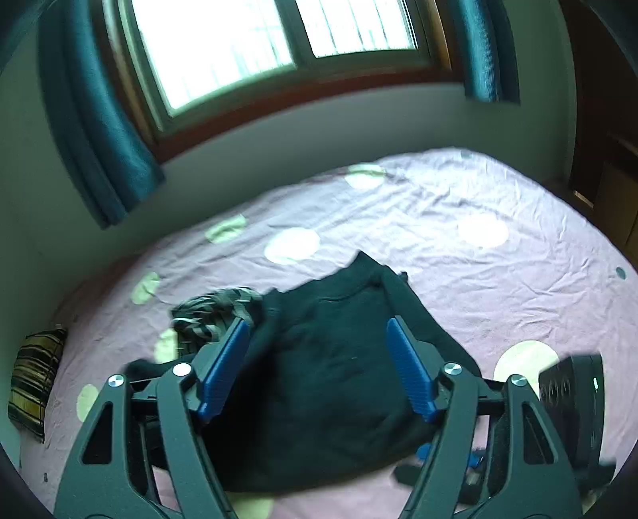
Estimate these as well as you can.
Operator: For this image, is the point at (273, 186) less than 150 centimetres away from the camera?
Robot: yes
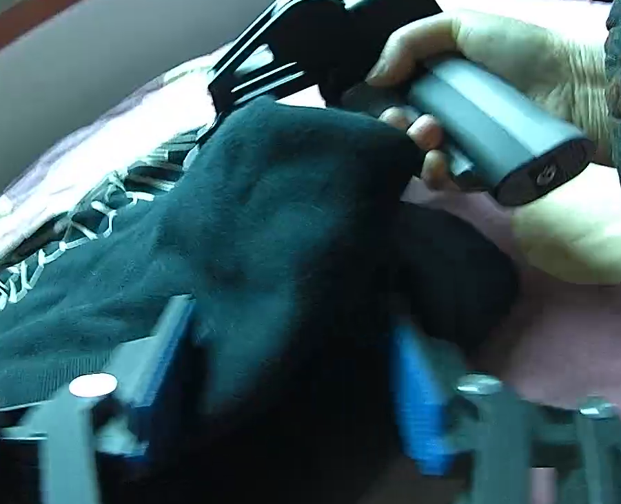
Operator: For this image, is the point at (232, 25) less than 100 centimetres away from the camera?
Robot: yes
